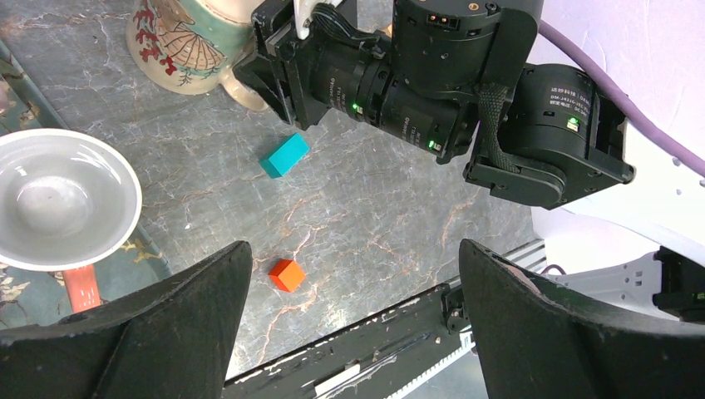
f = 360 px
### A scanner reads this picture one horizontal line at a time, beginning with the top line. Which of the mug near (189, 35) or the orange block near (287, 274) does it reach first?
the mug

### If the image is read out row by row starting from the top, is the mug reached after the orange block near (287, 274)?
no

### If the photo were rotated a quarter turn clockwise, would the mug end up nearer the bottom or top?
top

